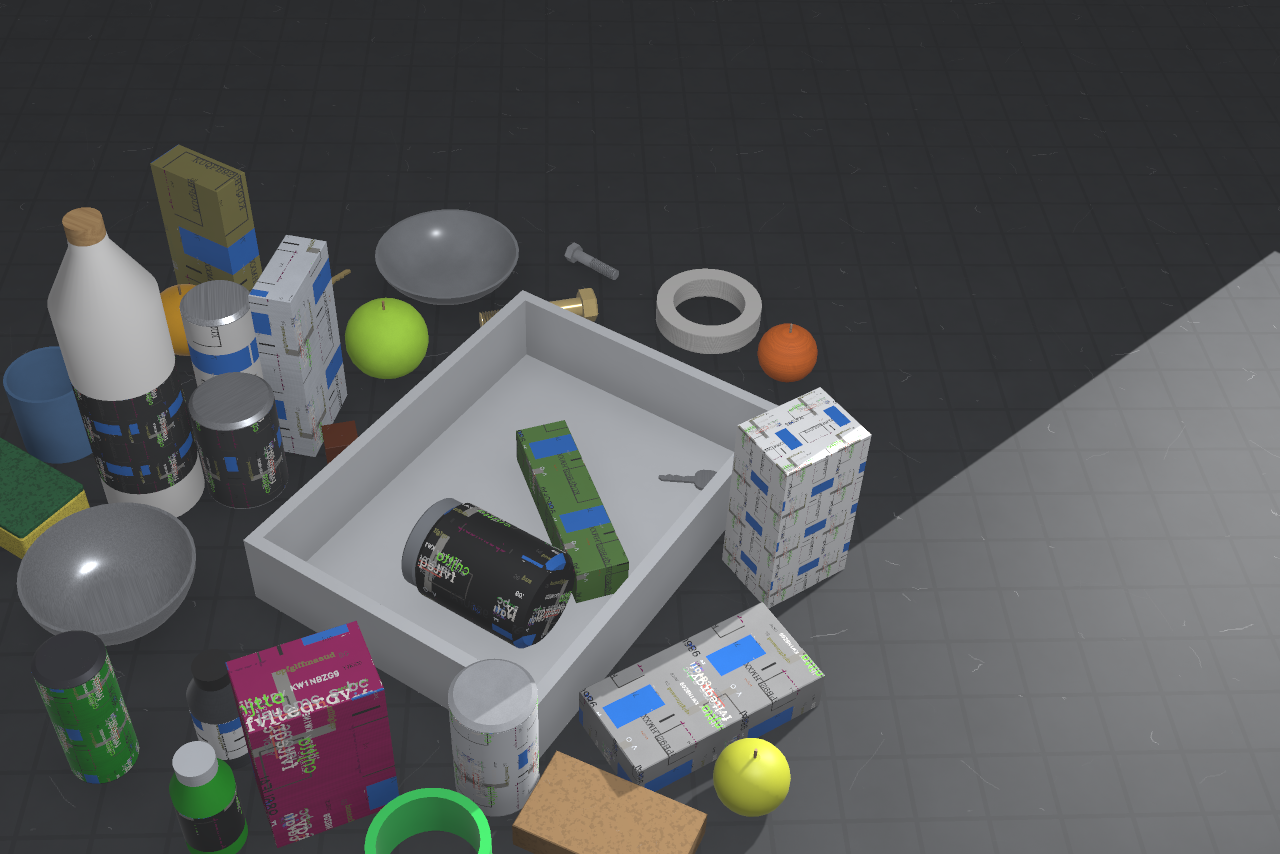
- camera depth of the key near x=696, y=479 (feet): 4.7
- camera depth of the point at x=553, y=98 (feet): 6.3
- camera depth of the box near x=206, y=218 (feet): 4.9
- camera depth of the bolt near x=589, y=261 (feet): 5.4
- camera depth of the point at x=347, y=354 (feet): 5.1
